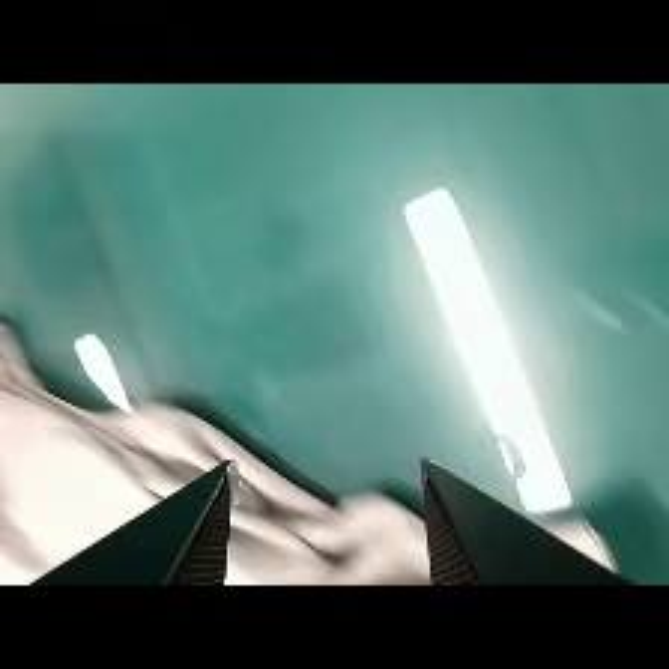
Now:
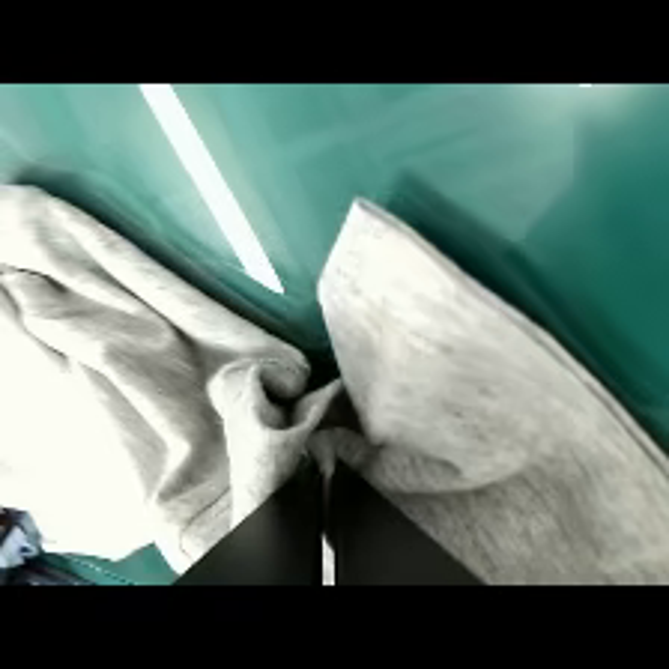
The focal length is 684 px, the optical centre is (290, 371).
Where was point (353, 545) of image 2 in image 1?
on the gripper
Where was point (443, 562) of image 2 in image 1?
on the gripper
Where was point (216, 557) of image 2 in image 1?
on the gripper
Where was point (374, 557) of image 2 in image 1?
on the gripper
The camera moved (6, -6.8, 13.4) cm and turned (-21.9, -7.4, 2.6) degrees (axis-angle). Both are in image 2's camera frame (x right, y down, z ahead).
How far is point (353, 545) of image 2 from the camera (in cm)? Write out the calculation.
Match in image 1: it moves with the camera, so can't triangulate
Estimated depth ≈ 12.2 cm
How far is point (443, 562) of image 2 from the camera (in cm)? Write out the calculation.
Match in image 1: it moves with the camera, so can't triangulate
Estimated depth ≈ 11.2 cm
